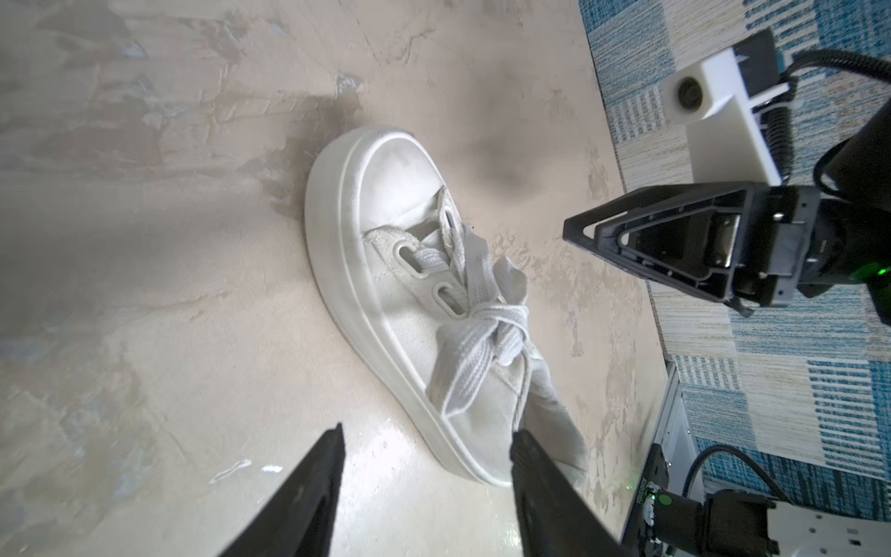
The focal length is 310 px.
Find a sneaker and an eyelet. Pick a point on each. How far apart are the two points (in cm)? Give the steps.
Sneaker: at (428, 310), depth ≈ 17.6 cm
Eyelet: at (403, 244), depth ≈ 17.1 cm
Offset across the image ≈ 3.7 cm
Depth offset = 17.6 - 17.1 = 0.5 cm
Distance = √(offset across the image² + depth offset²) = √(3.7² + 0.5²) = 3.7 cm
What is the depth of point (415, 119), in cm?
25.5
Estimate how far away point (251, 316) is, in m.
0.17
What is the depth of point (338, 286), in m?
0.17
